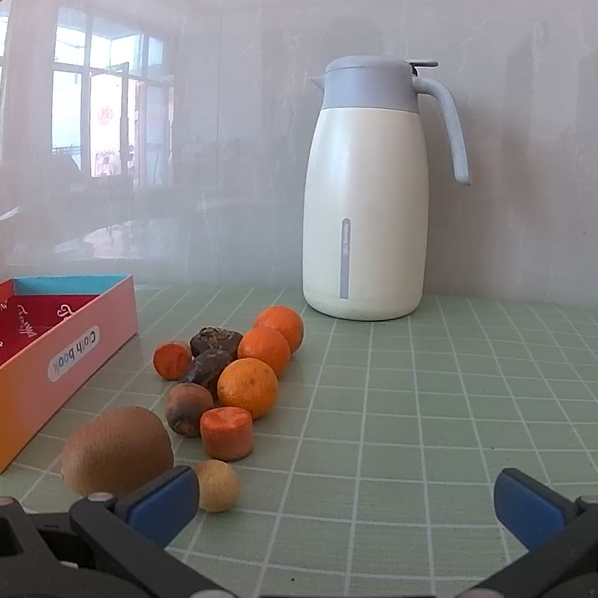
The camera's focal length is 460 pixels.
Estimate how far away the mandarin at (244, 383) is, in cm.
29.1
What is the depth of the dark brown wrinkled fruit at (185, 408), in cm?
27.8
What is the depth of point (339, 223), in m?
0.415
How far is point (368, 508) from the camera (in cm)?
22.3
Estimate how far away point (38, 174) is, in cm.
54.4
